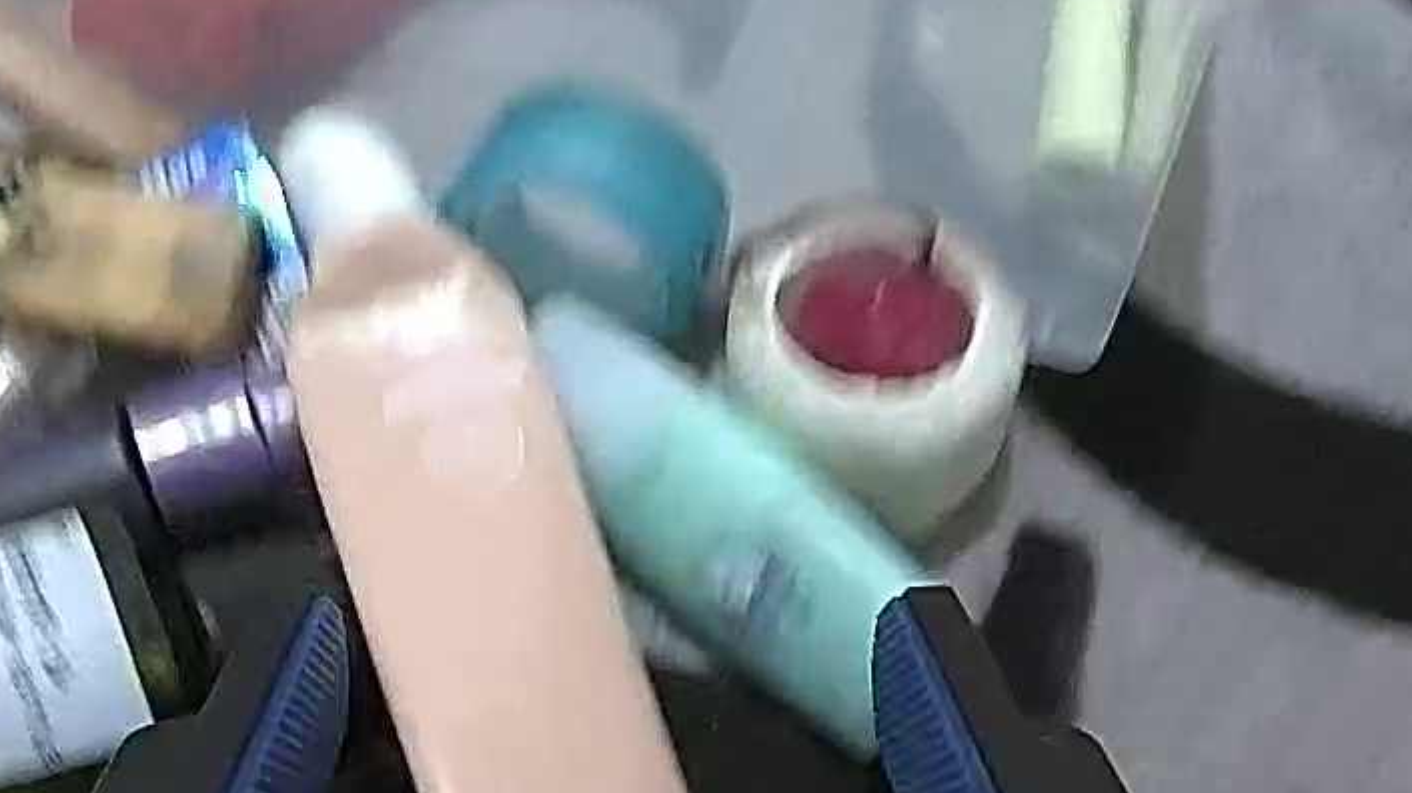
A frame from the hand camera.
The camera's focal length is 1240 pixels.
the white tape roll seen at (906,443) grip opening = 4.1 cm
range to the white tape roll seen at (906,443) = 14.2 cm
